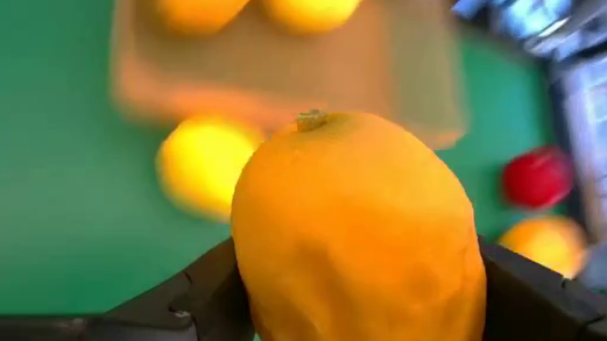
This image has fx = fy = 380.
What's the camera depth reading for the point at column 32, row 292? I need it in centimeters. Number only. 19.0
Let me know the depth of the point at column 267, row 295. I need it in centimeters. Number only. 7.6
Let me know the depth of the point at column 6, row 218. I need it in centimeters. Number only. 19.1
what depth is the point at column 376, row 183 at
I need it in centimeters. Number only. 7.3
